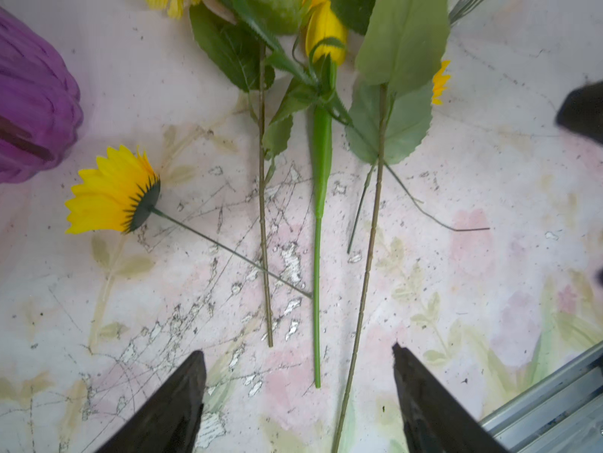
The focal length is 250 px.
**If this image were displayed normally, would the purple vase show up on the left or right half?**
left

**Assuming grippers parked at each side edge of the image and the closer one picks things up, will the left gripper pick up the purple vase?**
yes

